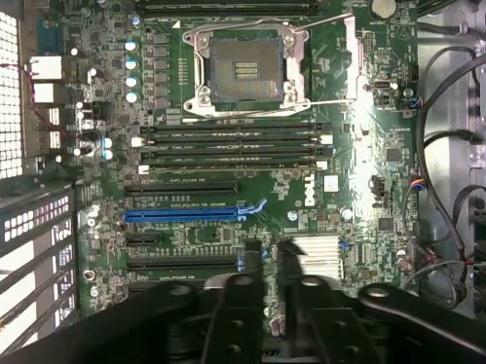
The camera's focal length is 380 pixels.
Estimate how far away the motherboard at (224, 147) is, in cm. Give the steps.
Actual span ≈ 29.1 cm
Edge pixels: (51, 147), (412, 147)
Span in pixels = 412 - 51 = 361 px
Distance = focal length * actual span / span in pixels = 380 * 29.1 / 361 = 30.6 cm
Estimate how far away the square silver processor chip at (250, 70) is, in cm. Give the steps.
Actual span ≈ 5.9 cm
Edge pixels: (209, 71), (282, 70)
Span in pixels = sqrt((282 - 209)^2 + (71 - 70)^2) = 73 px
Distance = focal length * actual span / span in pixels = 380 * 5.9 / 73 = 30.7 cm
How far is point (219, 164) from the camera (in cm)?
31.3
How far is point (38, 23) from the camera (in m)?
0.295
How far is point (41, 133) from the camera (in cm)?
29.1
